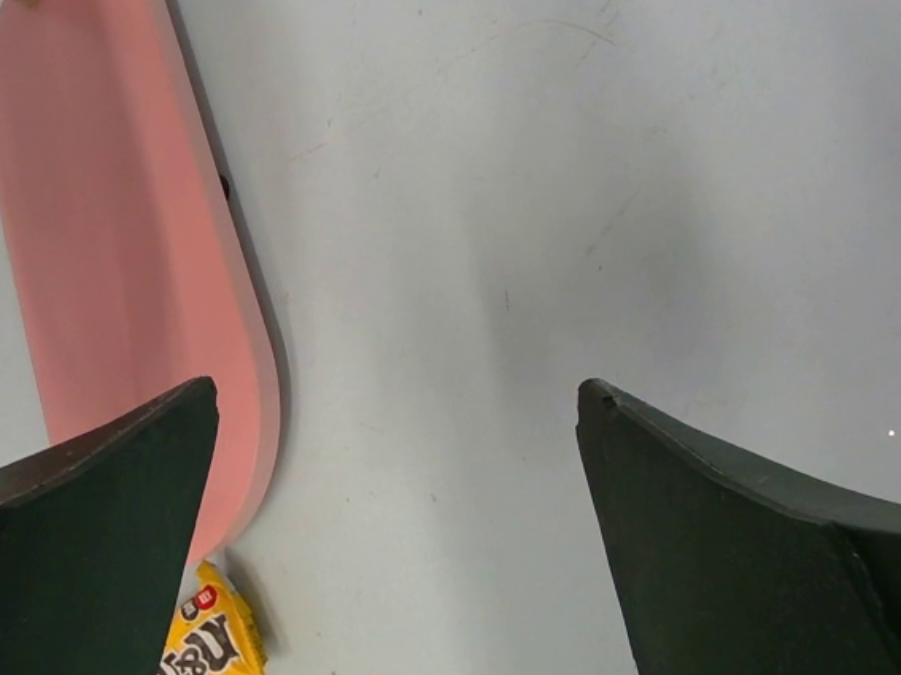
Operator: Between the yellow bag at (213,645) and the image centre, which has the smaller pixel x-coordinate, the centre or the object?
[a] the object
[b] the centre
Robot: a
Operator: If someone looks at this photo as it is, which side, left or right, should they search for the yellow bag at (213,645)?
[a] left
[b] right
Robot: a
